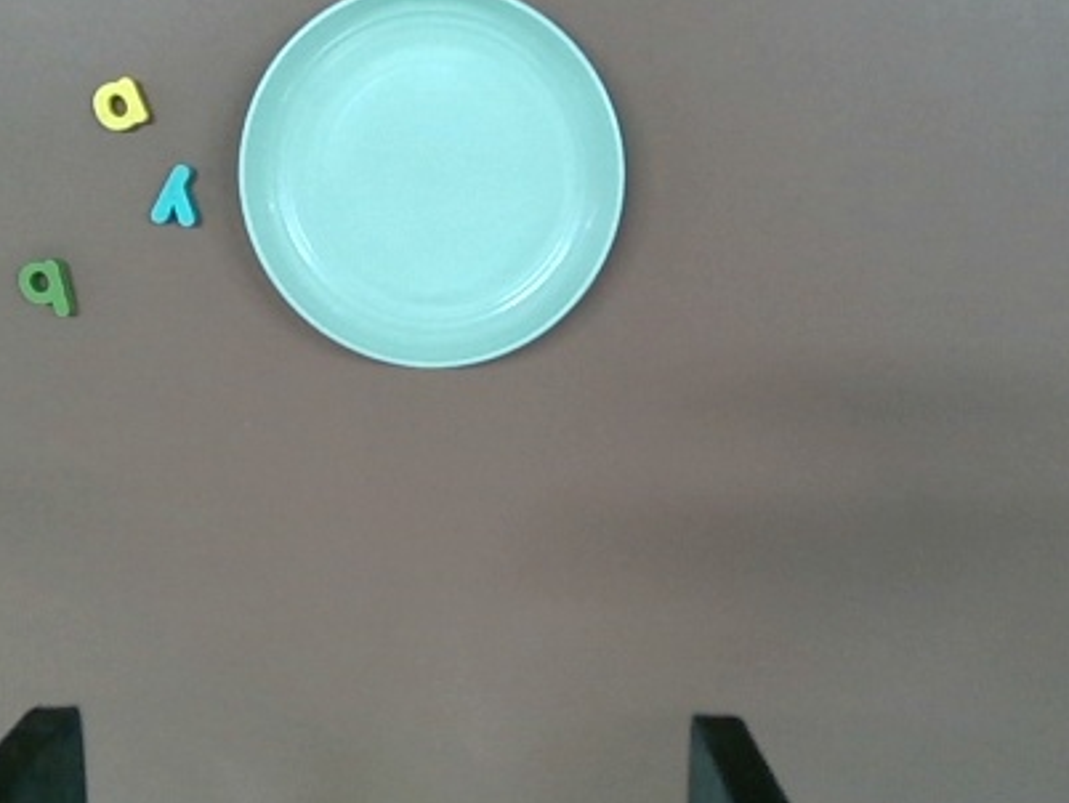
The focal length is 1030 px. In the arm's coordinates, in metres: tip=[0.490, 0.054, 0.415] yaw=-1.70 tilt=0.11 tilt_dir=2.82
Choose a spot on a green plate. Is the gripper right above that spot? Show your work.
Green plate: pixel (434, 174)
Going straight down, the gripper lands at: (453, 300)
Offset right in the picture ≈ -0.009 m
Offset up in the picture ≈ 0.068 m
Picture right, in the arm's axes = (cos(yaw), sin(yaw)) = (cos(-1.70), sin(-1.70)) = (-0.129, -0.992)
Picture up, in the arm's axes = (-sin(yaw), cos(yaw)) = (0.992, -0.129)
Move = offset right × picture right + offset up × picture up = -0.009 × (-0.129, -0.992) + 0.068 × (0.992, -0.129) = (0.069, 0.000) m
Target = tip + move = (0.490, 0.054) + (0.069, 0.000) = (0.559, 0.054) m
Distance to move = √(0.069² + 0.000²) = 0.069 m
Lined up (within 0.02 m)? 0.069 ≥ 0.02, so no
